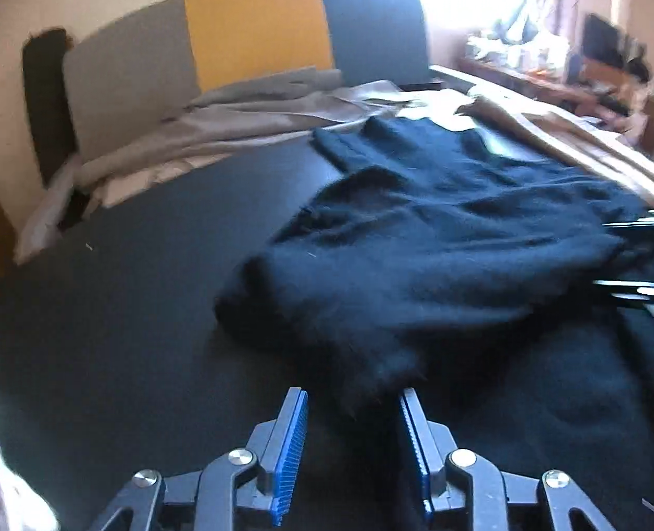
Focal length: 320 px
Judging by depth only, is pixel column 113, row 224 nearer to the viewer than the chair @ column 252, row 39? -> Yes.
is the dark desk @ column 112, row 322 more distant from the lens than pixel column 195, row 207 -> No.
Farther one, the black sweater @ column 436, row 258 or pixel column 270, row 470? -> The black sweater @ column 436, row 258, I'd say.
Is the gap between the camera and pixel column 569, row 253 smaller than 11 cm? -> No.
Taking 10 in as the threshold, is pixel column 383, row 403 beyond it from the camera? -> No.
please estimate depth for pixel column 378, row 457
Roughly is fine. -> About 0.12 m.
